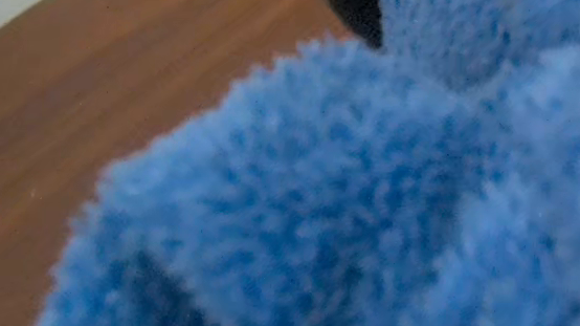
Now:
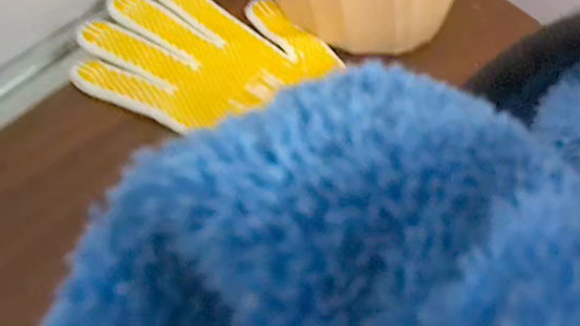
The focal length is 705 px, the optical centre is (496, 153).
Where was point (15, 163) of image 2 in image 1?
[130, 3]
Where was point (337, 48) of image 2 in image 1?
out of view
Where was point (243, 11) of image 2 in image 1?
out of view
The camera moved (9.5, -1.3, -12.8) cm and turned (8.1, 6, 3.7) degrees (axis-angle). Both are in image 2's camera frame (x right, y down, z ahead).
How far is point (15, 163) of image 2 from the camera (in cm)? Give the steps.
In image 1: (130, 3)
Lens distortion: small, but non-square pixels can throw off triangulation
Depth ≈ 44.4 cm
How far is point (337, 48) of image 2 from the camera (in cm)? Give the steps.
In image 1: out of view, so can't triangulate
Depth ≈ 56.5 cm
